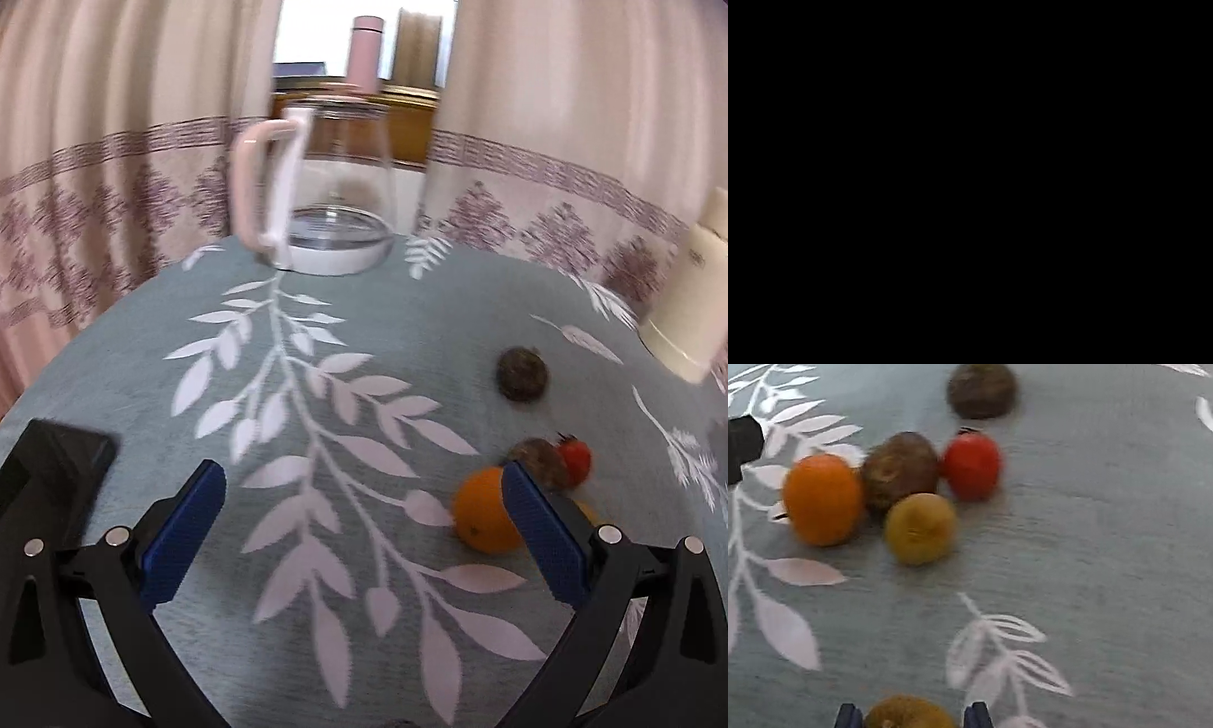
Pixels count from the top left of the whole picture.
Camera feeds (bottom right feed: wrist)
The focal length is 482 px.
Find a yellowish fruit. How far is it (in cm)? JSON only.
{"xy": [920, 528], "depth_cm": 18.0}
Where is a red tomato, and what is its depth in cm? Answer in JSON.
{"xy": [970, 465], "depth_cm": 19.9}
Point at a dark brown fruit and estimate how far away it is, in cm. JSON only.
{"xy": [982, 387], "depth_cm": 24.7}
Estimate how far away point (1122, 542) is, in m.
0.18
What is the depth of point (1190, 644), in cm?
14.1
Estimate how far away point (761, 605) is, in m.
0.19
